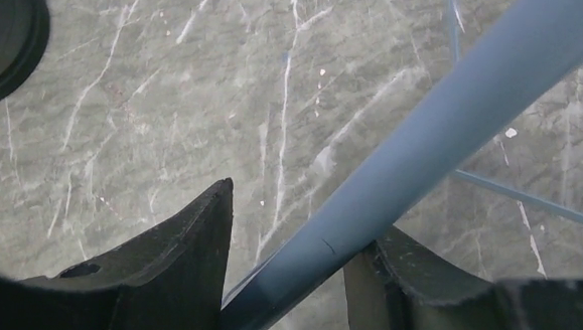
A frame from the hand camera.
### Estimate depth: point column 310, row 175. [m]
0.274 m

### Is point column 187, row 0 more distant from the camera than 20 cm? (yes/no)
yes

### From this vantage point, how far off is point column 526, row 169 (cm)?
26.7 cm

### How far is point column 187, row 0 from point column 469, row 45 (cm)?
19.9 cm

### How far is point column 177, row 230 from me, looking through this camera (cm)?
10.1 cm

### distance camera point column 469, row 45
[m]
0.286 m

